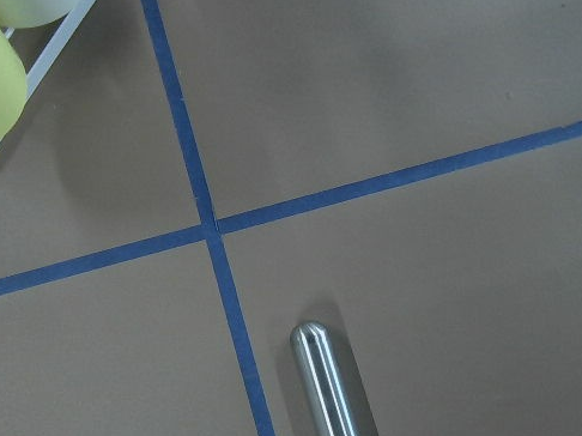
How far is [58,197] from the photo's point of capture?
0.344 m

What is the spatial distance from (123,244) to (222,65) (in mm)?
128

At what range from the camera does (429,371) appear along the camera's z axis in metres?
0.339

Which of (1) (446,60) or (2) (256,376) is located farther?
(1) (446,60)

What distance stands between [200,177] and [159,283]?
0.070 meters

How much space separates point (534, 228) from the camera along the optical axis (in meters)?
0.350

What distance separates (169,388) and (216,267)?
0.256 feet

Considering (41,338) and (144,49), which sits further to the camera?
(144,49)

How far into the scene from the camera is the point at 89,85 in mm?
352

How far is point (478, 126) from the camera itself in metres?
0.356

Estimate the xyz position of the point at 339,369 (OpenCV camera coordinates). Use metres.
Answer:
(0.030, 0.093, 0.337)

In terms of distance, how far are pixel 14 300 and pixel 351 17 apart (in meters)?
0.273

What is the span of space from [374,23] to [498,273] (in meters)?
0.177

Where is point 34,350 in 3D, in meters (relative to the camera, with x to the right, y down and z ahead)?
(-0.155, 0.080, 0.333)

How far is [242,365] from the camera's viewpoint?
13.23 inches

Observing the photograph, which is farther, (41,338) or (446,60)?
(446,60)

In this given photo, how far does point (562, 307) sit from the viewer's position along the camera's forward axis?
0.345 m

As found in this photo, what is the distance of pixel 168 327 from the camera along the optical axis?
33.7 centimetres

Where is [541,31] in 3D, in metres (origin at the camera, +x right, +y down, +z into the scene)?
(0.162, -0.121, 0.365)

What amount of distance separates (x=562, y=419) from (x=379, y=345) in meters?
0.122

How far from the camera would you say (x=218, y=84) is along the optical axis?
35.4 cm
